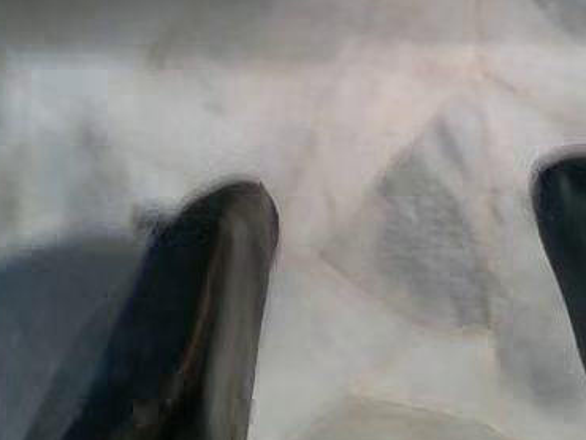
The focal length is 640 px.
**Question:** What is the distance between the surface at (415, 178) and the surface at (135, 330), measured point to point?
**Answer:** about 56.9 cm

**Question:** Report the depth value at the surface at (396, 266).
**Answer:** about 62.6 cm

**Question:** How far is the surface at (415, 178) from where the picture was taken?
**Answer:** about 61.3 cm

**Question:** Distance of the surface at (333, 119) from the lens?
**Answer:** about 60.6 cm

